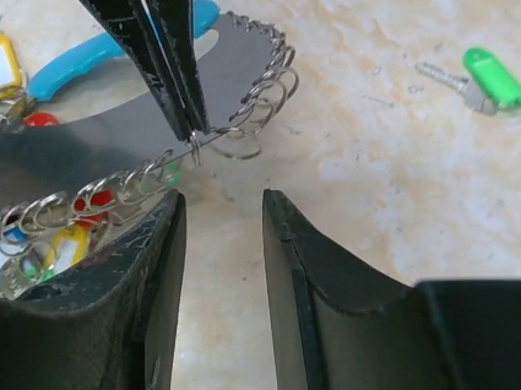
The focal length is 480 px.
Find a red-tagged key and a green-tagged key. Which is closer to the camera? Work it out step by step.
Red-tagged key: at (41, 119), depth ≈ 25.9 cm
Green-tagged key: at (493, 77), depth ≈ 28.8 cm
Depths: 25.9 < 28.8
Closer: red-tagged key
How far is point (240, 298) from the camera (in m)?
0.227
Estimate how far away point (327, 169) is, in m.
0.261
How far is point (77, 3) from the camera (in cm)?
30.8
